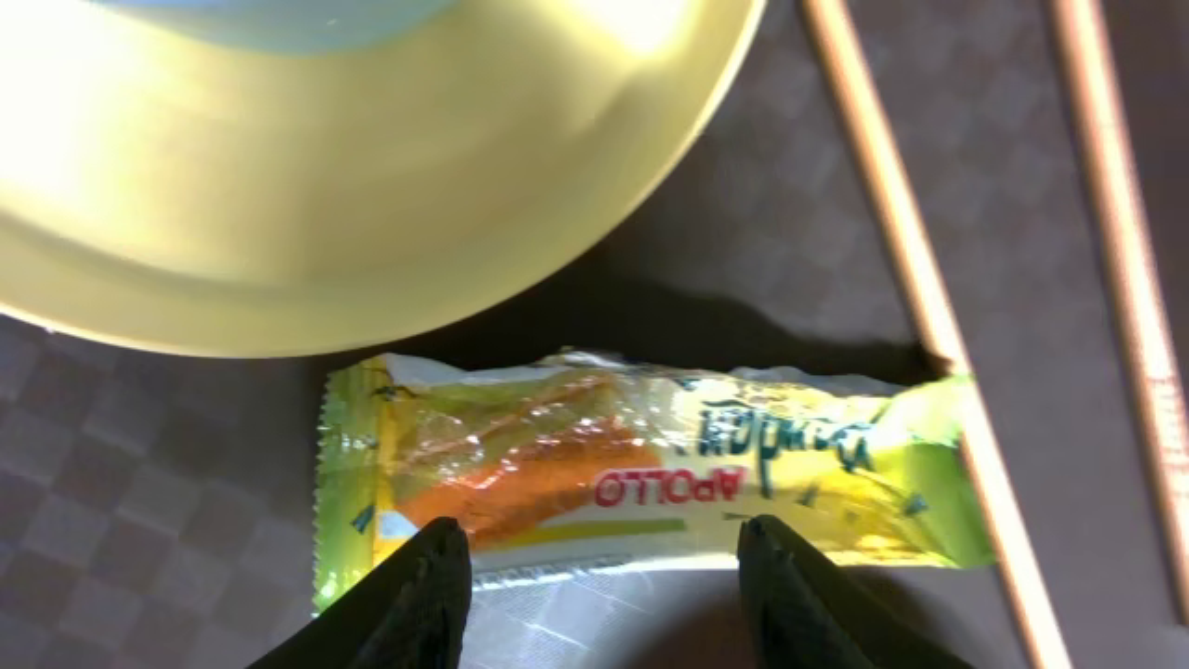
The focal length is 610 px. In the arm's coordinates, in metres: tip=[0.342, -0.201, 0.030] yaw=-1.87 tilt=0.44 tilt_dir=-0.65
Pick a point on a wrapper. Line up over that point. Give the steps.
Wrapper: at (597, 461)
Spot straight below the gripper: (570, 492)
Offset right in the image ≈ 0.006 m
Offset up in the image ≈ 0.006 m
Image right, in the arm's axes = (cos(yaw), sin(yaw)) = (cos(-1.87), sin(-1.87)) = (-0.295, -0.956)
Image up, in the arm's axes = (-sin(yaw), cos(yaw)) = (0.956, -0.295)
Move = offset right × image right + offset up × image up = 0.006 × (-0.295, -0.956) + 0.006 × (0.956, -0.295) = (0.004, -0.008) m
Target = tip + move = (0.342, -0.201) + (0.004, -0.008) = (0.346, -0.209) m
Distance to move = √(0.004² + (-0.008)²) = 0.009 m
Lined up to begin with (within 0.02 m)? 0.009 < 0.02, so yes
